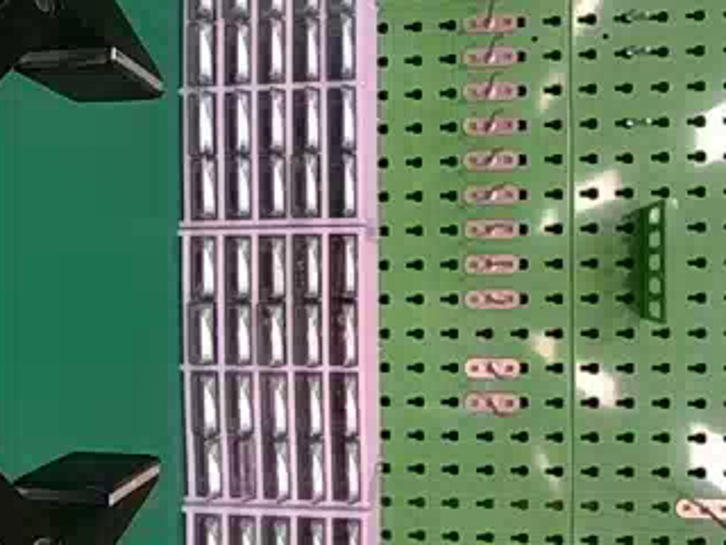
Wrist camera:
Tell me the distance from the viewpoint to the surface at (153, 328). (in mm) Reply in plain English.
It's 547 mm away.
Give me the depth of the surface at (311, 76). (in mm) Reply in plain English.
It's roughly 580 mm from the lens.
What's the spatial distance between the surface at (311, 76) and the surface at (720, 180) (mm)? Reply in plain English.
About 572 mm, straight-line.
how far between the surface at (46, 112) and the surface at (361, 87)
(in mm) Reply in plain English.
roughly 317 mm
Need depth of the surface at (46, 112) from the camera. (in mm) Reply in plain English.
402 mm or so.
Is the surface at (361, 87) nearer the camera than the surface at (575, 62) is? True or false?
true
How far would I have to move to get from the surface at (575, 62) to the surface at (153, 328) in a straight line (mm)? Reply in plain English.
I get 653 mm.
